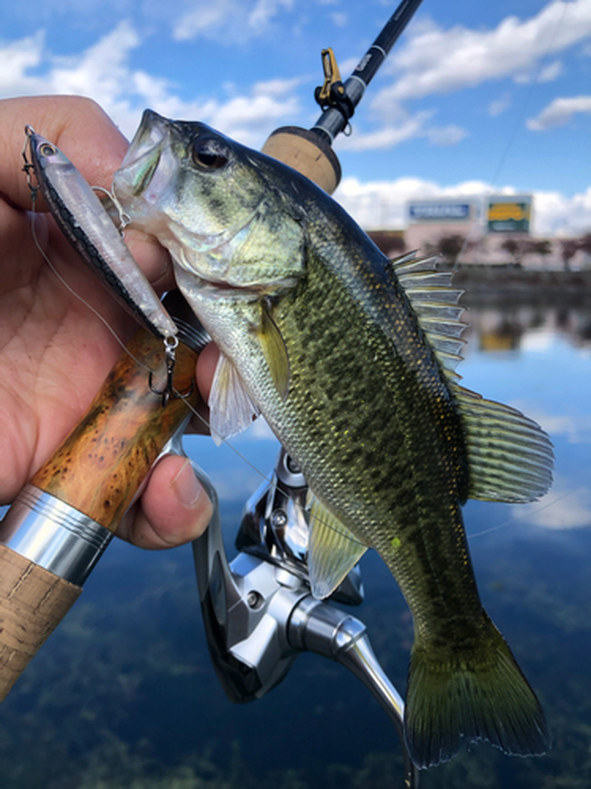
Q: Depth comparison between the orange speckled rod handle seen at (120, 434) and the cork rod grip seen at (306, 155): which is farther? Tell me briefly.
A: the cork rod grip
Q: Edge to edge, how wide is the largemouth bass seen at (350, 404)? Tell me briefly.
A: The largemouth bass seen at (350, 404): about 6.0 cm.
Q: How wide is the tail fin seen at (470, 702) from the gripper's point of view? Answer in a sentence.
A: I'd say 3.6 cm.
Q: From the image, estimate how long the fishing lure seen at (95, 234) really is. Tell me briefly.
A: Maybe 5.1 cm.
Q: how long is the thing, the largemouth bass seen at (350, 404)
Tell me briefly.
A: 17.0 cm end to end.
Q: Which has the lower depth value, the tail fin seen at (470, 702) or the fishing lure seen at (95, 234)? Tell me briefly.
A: Closer: the fishing lure
